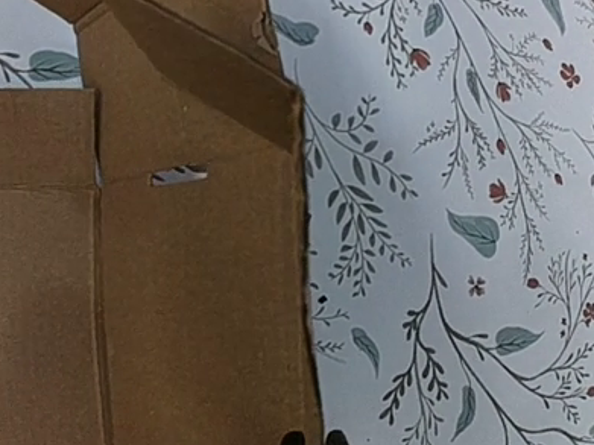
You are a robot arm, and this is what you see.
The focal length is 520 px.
**Checking: how far is the surface at <64, 97> from my camera right now?
Options: 7 in | 3 in**
7 in

**Estimate how far the surface at <447, 227> lies from the surface at <64, 97> in the physical scene.
Options: 15 in | 7 in | 2 in | 3 in**
7 in

**Depth estimate for the surface at <447, 227>, please.
Options: 9 in | 20 in**
9 in

